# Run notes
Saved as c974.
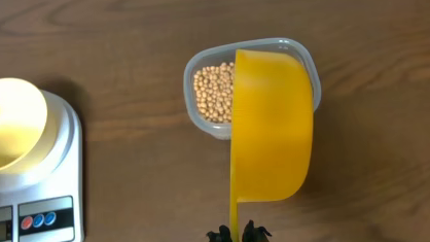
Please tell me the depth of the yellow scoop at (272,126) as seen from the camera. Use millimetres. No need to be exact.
Somewhere near 113 millimeters.
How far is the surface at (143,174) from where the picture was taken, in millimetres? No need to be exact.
About 437 millimeters from the camera.
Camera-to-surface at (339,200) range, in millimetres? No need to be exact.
It's roughly 401 millimeters from the lens.
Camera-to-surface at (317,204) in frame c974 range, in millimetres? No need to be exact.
I'd estimate 400 millimeters.
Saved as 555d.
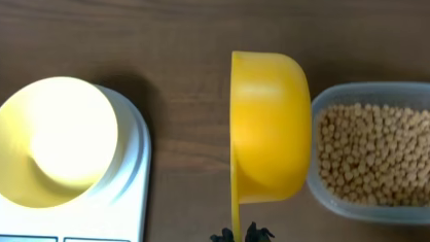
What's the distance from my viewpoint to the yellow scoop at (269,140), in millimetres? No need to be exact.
The depth is 103 millimeters.
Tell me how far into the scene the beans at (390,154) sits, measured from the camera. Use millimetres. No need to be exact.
289 millimeters or so.
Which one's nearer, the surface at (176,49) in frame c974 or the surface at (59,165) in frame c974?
The closer one is the surface at (59,165) in frame c974.
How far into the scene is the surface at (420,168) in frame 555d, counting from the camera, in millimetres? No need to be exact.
Looks like 288 millimeters.
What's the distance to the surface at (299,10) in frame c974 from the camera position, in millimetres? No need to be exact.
About 547 millimeters from the camera.
